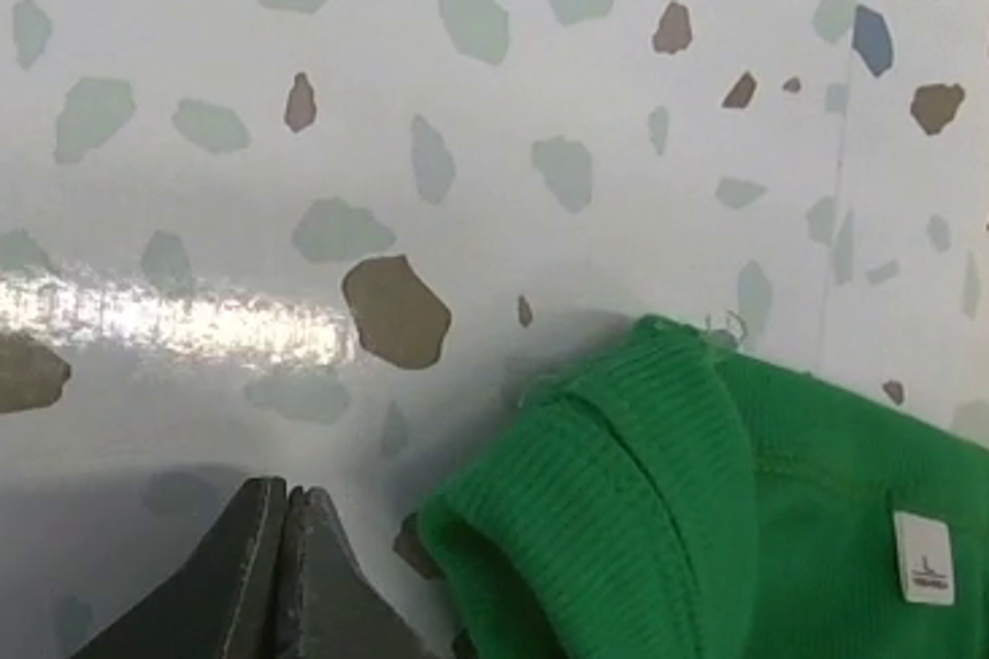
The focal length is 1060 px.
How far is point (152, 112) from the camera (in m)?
0.147
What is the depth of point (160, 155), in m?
0.147
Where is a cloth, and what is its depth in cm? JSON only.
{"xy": [666, 552], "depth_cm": 15.1}
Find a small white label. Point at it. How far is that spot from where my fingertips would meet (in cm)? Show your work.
Where the fingertips would meet: pixel (286, 504), depth: about 14.8 cm
Small white label: pixel (925, 538), depth: about 22.1 cm
Forward = object depth - fingertip depth = 22.1 - 14.8 = 7.3 cm
Right of the fingertips: about 13.1 cm
Down from the fingertips: about 2.0 cm
Distance = sqrt(forward^2 + right^2 + down^2) = sqrt(7.3^2 + 13.1^2 + 2.0^2) = 15.1 cm
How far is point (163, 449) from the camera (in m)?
0.149
